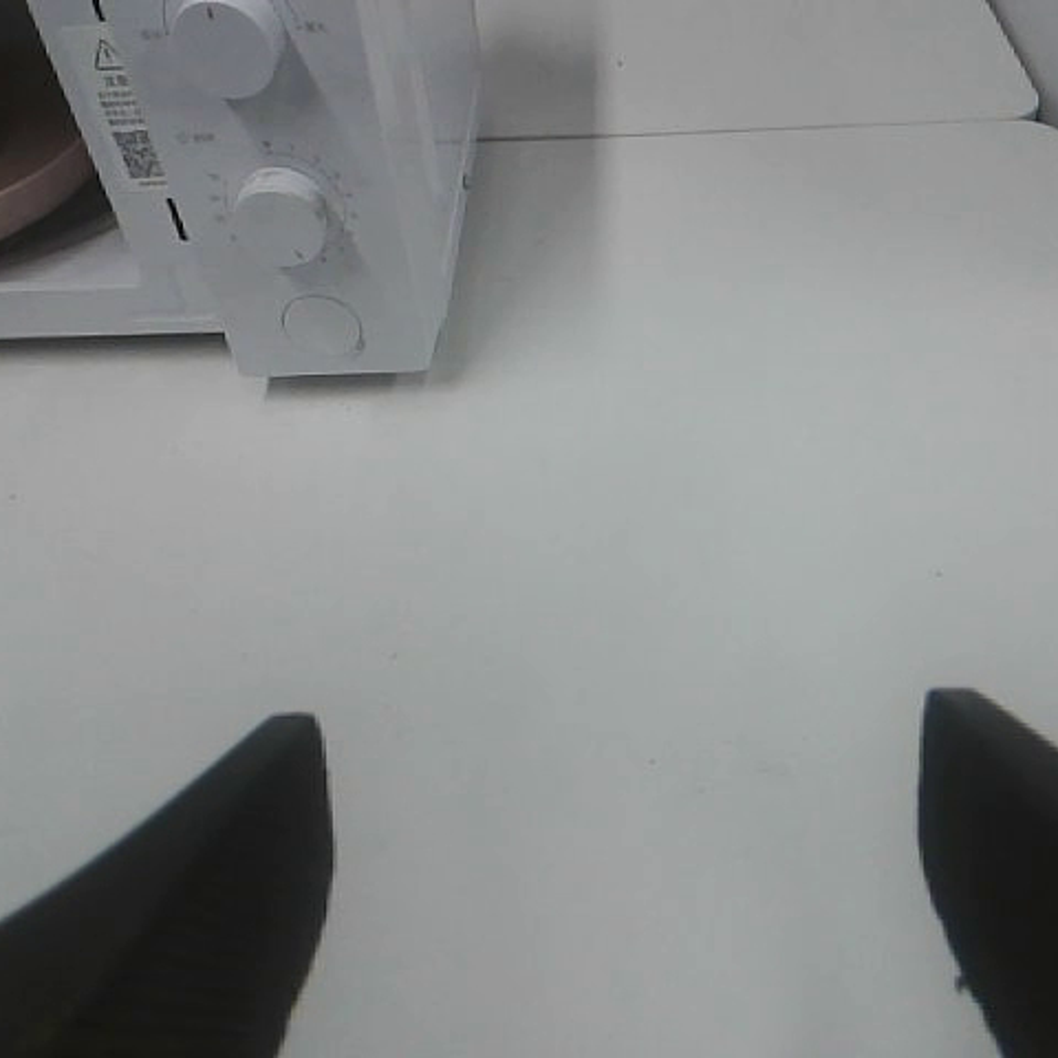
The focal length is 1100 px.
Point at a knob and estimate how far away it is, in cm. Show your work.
Pixel: (228, 42)
Edges: (177, 49), (283, 49)
Size in the image = 283 − 177 = 106 px
Physical size ≈ 3.6 cm
Depth = focal length × physical size / size in the image = 1100 × 3.6 / 106 = 37.4 cm
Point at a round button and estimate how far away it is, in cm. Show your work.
Pixel: (322, 325)
Edges: (285, 327), (360, 327)
Size in the image = 360 − 285 = 75 px
Physical size ≈ 3.3 cm
Depth = focal length × physical size / size in the image = 1100 × 3.3 / 75 = 48.4 cm
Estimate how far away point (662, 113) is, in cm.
69.1
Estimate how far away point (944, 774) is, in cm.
11.3
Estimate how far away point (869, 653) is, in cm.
40.5
